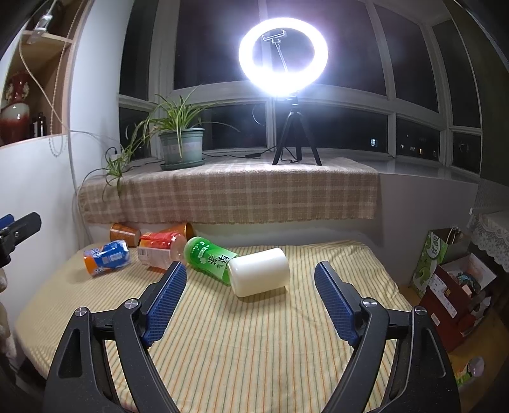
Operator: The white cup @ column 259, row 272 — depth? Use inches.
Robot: Around 12.0 in.
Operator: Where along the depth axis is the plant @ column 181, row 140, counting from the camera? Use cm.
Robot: Depth: 51.7 cm.
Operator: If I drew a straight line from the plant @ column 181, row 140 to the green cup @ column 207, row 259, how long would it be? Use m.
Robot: Around 0.356 m, point to point.
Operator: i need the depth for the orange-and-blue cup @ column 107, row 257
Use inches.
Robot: About 14.1 in from the camera.
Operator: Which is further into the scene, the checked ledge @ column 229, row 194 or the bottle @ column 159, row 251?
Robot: The checked ledge, by depth.
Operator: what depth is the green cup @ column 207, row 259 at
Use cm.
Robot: Depth: 36.3 cm.
